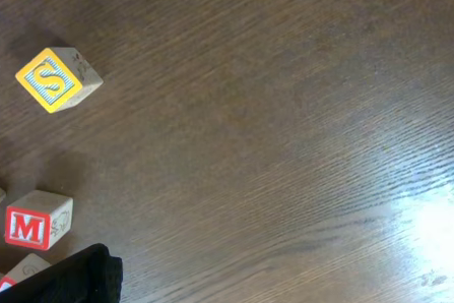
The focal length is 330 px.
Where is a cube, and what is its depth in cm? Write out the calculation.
Pixel: (59, 78)
Endpoints: (35, 99), (83, 57)
Size in pixels = sqrt((83 - 35)^2 + (99 - 57)^2) = 64 px
Real size: about 4.0 cm
Distance from the camera = focal length * real size / size in pixels = 330 * 4.0 / 64 = 20.6 cm
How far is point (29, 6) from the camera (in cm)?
22.1
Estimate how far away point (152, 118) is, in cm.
24.6
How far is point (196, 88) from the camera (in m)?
0.24
